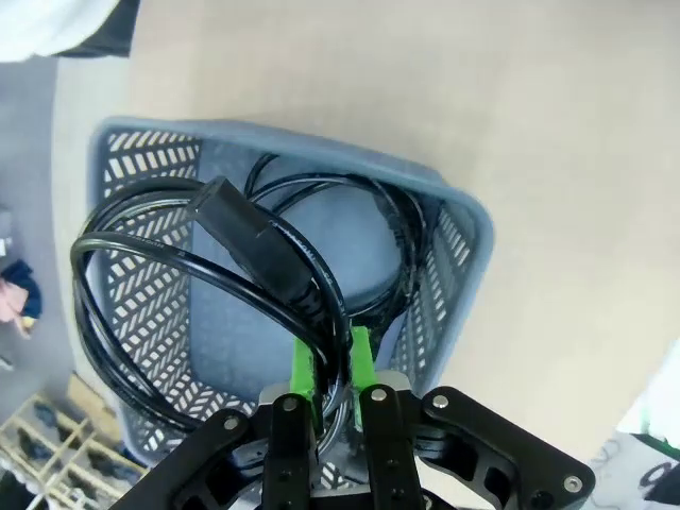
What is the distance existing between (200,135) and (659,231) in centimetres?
36.0

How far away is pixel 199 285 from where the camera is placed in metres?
0.353

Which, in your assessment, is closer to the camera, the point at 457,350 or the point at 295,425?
the point at 295,425

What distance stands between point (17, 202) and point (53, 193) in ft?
1.225

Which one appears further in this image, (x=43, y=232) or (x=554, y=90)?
(x=43, y=232)

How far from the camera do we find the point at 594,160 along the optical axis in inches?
9.83

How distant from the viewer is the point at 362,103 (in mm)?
269

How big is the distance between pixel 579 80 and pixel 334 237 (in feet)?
0.766

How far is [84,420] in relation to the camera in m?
2.107

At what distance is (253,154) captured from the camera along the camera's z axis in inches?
11.59

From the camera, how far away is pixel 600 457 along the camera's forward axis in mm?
1418

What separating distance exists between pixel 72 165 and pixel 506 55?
169.2 centimetres

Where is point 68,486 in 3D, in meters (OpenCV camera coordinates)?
(-1.854, 1.532, 1.814)

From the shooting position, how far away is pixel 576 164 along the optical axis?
0.254m

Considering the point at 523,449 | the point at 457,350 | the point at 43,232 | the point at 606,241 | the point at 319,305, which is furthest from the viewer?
the point at 43,232

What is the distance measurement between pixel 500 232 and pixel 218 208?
9.50 inches

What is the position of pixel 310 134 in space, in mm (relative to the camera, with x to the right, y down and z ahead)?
(-23, -97, 284)

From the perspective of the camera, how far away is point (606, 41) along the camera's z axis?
21.1cm

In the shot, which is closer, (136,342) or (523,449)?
(523,449)

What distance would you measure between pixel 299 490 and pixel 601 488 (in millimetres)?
2345

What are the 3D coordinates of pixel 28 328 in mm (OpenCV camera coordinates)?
(-1996, 434, 1853)

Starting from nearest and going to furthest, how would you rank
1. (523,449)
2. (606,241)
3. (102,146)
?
(523,449), (102,146), (606,241)

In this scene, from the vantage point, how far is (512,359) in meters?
0.329
